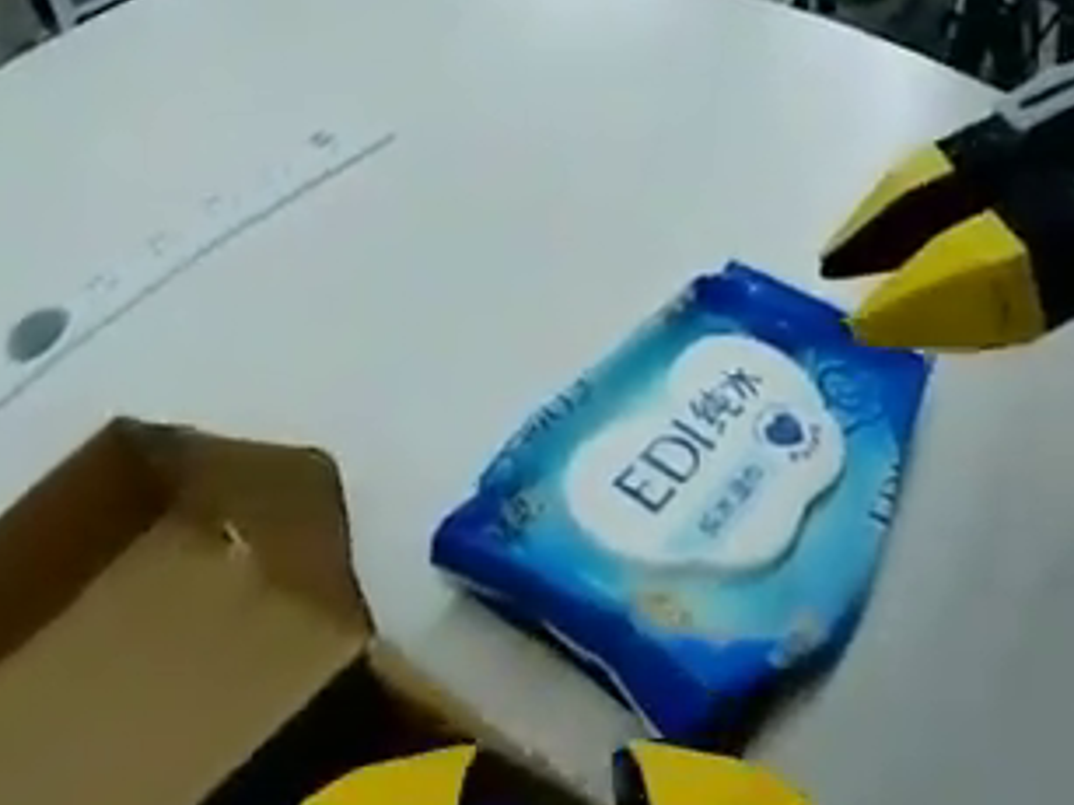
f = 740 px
viewer distance to the white round table near (288, 117) (m) = 0.458
blue soft wipes pack (x, y) = (690, 484)
